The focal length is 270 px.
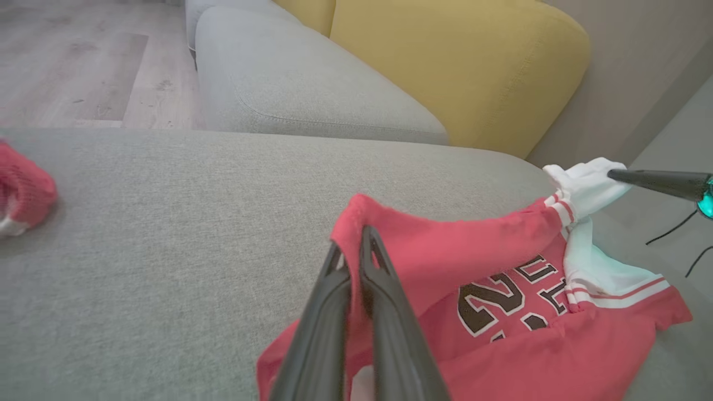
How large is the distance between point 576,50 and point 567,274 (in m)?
0.69

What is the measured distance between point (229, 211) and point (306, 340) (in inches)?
6.93

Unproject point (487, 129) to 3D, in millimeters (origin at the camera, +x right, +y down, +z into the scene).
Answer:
(355, -228, 736)

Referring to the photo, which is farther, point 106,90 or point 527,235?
point 106,90

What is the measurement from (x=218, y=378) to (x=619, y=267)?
0.41 meters

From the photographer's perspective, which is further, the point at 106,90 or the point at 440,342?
the point at 106,90

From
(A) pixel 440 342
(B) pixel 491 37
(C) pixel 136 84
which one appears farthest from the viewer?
(C) pixel 136 84

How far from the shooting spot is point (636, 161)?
0.86m

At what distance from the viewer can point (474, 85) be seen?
2.382 ft

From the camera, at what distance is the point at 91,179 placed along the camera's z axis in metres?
0.20

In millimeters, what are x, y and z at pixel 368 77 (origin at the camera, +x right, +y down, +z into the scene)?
(35, -396, 792)

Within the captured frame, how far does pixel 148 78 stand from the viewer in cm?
118.0

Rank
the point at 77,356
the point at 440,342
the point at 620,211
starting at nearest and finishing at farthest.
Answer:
the point at 77,356, the point at 440,342, the point at 620,211

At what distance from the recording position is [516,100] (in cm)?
68.8

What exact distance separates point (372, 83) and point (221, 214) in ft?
2.19

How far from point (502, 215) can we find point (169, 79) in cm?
152.2

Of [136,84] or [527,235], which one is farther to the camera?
[136,84]

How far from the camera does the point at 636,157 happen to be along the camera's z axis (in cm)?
85.3

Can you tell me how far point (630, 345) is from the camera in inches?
8.70

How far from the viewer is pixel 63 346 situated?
0.12 meters

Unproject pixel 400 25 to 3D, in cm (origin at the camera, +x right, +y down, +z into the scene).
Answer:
(15.7, -66.9, 95.7)

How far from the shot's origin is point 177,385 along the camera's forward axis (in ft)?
0.40

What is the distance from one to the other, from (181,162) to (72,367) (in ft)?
0.58
